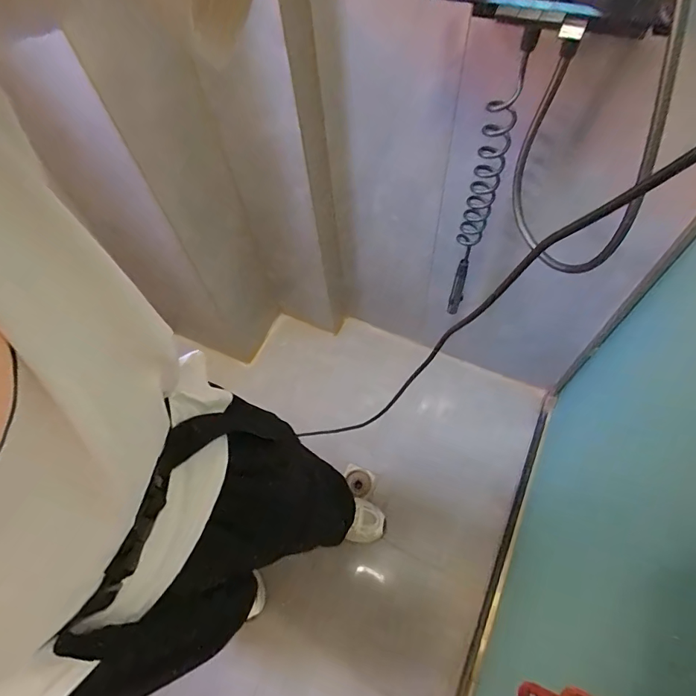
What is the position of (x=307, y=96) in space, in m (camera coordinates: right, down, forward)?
(-0.084, -0.518, 0.880)

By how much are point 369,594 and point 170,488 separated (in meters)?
0.997

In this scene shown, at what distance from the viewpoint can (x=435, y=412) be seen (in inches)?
58.98

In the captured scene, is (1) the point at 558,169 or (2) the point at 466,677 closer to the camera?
(1) the point at 558,169

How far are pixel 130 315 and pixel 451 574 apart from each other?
1157 millimetres

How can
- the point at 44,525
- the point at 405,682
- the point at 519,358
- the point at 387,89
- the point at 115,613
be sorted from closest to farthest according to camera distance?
the point at 44,525, the point at 115,613, the point at 387,89, the point at 405,682, the point at 519,358

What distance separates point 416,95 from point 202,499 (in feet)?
2.315

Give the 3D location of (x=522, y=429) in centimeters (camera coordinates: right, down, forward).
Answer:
(56.3, 26.3, 137.8)

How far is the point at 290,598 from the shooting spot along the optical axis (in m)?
1.194

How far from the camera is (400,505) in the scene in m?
1.262

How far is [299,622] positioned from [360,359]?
2.590ft

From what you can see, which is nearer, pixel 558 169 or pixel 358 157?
pixel 558 169

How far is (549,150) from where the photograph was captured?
762 millimetres

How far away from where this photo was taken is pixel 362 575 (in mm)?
1191

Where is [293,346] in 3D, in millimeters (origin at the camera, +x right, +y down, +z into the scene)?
(-189, -7, 1496)

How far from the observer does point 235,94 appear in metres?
0.857

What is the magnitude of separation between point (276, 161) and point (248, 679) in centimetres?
128.3

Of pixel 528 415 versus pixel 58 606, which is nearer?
pixel 58 606

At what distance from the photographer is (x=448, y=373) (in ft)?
4.735

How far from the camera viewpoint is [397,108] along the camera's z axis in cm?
77.6

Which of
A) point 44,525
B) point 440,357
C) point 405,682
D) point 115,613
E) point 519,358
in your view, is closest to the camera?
point 44,525

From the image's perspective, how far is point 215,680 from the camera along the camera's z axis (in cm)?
109.3

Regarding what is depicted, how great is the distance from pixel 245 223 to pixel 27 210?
1.003 m
